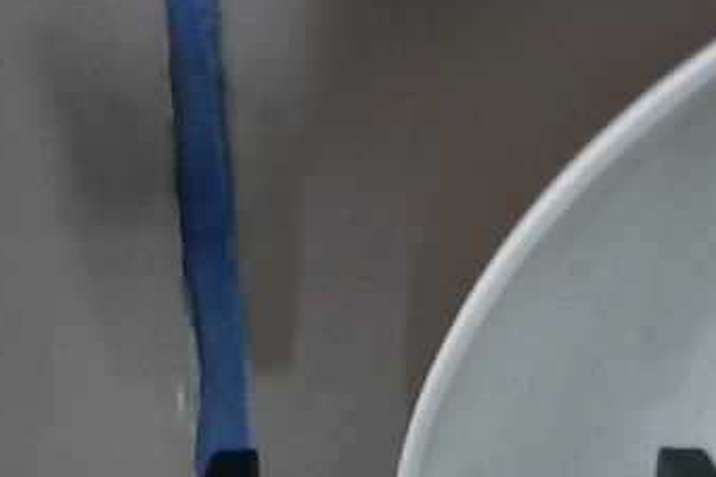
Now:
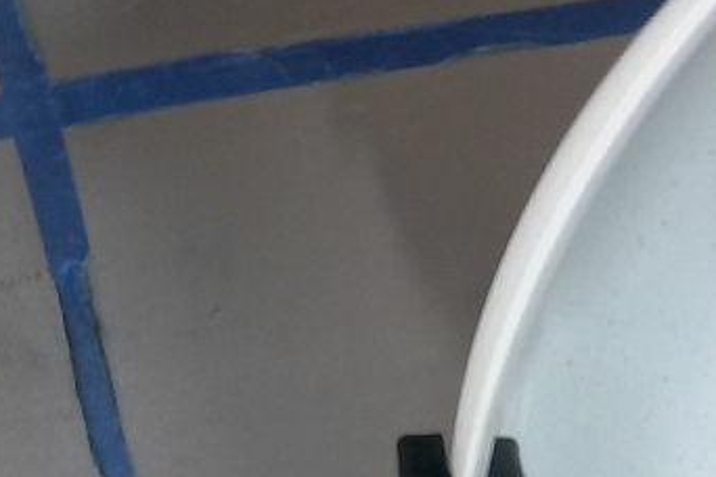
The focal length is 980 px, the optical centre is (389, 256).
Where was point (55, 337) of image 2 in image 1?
[154, 87]
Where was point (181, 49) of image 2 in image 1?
out of view
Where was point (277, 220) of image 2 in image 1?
out of view
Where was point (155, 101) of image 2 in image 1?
out of view
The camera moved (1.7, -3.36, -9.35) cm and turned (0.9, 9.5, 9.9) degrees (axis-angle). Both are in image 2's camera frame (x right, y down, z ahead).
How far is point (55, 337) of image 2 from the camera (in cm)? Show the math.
Same point in image 1: (154, 87)
Lens distortion: small
Corrected for the turn = (154, 87) rotated by (-0.9, -9.5, -9.9) degrees = (-52, 153)
Shift in y = 153 - 337 = -184 px
Pixels from centre = 153 - 256 = -103 px
Depth = (focal length × move down - pixels from centre × move ahead) / shift = (980 × (-3.36) - (-103) × (-9.35)) / (-184) = (-3292.8 - 963.05) / (-184) = -4255.85 / (-184) = 23.1 cm
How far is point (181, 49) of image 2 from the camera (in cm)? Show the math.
Same point in image 1: out of view, so can't triangulate
Depth by eye ≈ 21.1 cm
